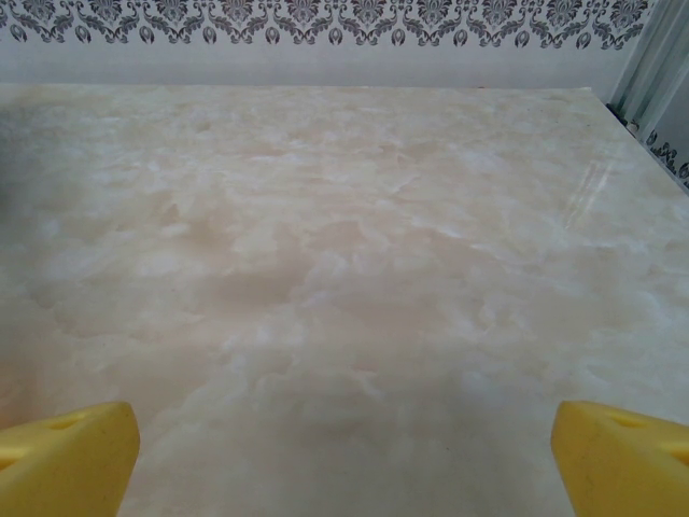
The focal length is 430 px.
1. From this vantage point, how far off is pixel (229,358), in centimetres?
20.7 centimetres
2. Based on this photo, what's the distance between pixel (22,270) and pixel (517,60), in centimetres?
45.0 centimetres
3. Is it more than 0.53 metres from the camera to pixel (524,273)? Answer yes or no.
no
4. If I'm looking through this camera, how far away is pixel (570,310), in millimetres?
233 millimetres
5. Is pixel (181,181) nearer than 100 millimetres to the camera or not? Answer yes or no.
no
